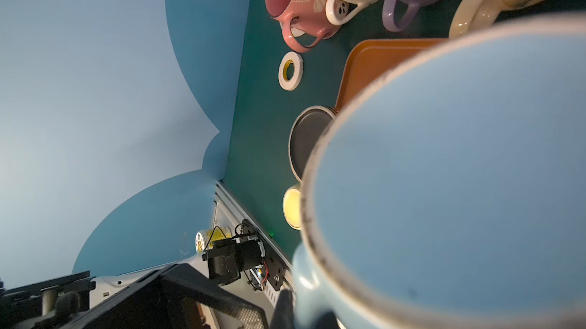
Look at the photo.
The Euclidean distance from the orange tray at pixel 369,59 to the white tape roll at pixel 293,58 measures 18.6 cm.
